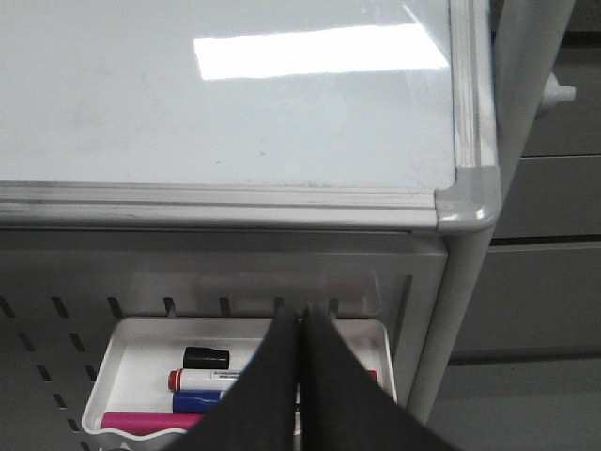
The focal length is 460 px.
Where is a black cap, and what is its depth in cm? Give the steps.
Location: (197, 357)
Edge pixels: (183, 357), (228, 357)
Span in pixels = 228 - 183 = 45 px
Physical span ≈ 3.4 cm
Distance = focal length × physical span / span in pixels = 460 × 3.4 / 45 = 34.8 cm
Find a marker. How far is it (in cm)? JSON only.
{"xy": [138, 423], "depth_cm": 30.1}
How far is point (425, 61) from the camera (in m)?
0.239
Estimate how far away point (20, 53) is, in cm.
24.0
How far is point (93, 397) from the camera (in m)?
0.307
